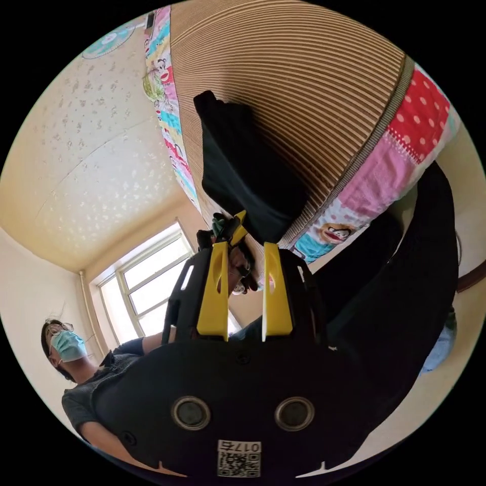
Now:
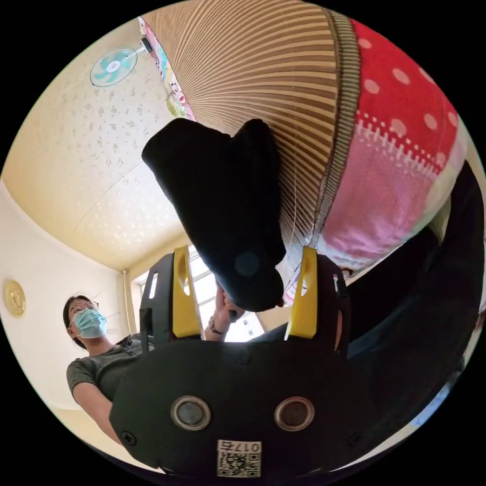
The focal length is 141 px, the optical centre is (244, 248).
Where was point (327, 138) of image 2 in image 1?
[365, 131]
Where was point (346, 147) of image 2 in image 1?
[376, 139]
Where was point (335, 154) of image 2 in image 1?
[368, 141]
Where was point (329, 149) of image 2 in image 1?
[364, 137]
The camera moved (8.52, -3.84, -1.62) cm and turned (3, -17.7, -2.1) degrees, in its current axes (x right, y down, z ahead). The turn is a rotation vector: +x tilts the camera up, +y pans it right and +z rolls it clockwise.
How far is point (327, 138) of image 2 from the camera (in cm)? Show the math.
Match in image 1: (365, 131)
Lens distortion: too large to triangulate
Depth ≈ 5.6 cm
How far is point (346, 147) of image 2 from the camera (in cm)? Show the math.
Match in image 1: (376, 139)
Lens distortion: too large to triangulate
Depth ≈ 4.9 cm
